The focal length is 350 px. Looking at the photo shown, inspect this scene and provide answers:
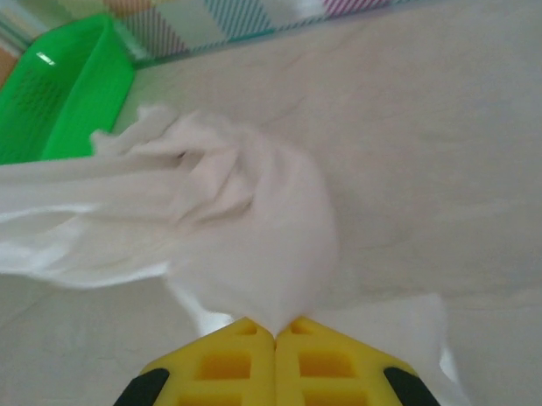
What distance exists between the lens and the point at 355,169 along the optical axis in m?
0.363

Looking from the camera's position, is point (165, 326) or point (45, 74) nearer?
point (165, 326)

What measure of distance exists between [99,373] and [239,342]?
16.57 inches

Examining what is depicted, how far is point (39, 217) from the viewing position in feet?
1.127

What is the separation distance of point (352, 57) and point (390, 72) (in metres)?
0.057

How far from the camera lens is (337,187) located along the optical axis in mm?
363

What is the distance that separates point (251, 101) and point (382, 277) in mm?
292

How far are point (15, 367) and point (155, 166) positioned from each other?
377mm

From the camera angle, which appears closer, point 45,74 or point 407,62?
point 407,62

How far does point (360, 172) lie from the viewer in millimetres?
359

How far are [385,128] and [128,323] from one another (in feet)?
1.229

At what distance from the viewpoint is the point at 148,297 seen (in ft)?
1.365

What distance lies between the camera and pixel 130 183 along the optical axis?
0.331m

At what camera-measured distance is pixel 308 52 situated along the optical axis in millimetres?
462

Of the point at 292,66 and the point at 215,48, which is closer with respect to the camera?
the point at 292,66

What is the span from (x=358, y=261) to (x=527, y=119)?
198 millimetres

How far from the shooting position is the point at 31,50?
65.7 cm

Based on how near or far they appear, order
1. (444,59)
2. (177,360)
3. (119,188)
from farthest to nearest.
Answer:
1. (444,59)
2. (119,188)
3. (177,360)

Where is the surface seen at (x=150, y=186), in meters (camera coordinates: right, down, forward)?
(-0.114, -0.015, 0.323)

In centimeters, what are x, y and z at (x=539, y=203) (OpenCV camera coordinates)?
(21.9, 0.0, 27.8)

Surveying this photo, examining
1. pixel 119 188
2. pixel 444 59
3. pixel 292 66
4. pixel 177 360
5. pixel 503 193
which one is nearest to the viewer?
pixel 177 360

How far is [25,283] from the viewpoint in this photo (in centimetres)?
53.6

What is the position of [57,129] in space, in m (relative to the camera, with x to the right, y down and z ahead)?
(-0.304, -0.104, 0.483)
